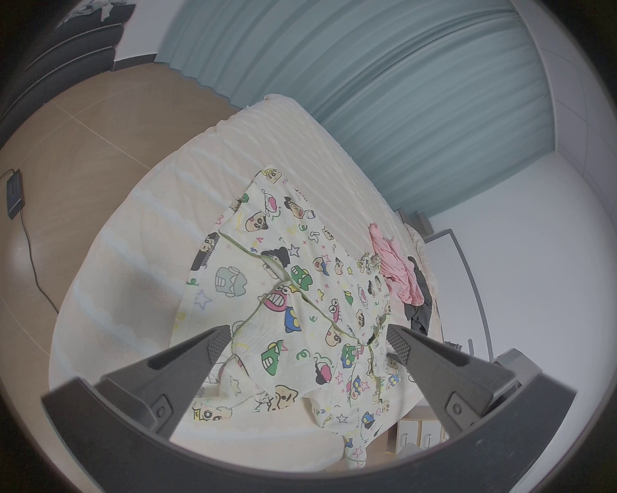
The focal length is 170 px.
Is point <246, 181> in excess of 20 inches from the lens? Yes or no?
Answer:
no
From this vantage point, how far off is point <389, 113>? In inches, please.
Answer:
Measured from the camera, point <389, 113> is 39.3 inches away.
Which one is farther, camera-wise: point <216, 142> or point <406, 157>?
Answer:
In terms of distance to the camera, between point <216, 142> and point <406, 157> the larger belongs to point <406, 157>.
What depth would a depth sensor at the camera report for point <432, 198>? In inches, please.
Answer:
The image puts point <432, 198> at a depth of 62.9 inches.
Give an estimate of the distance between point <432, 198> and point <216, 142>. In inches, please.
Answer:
A string stretched from point <432, 198> to point <216, 142> would measure 83.2 inches.
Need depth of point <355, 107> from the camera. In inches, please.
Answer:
Point <355, 107> has a depth from the camera of 39.4 inches.
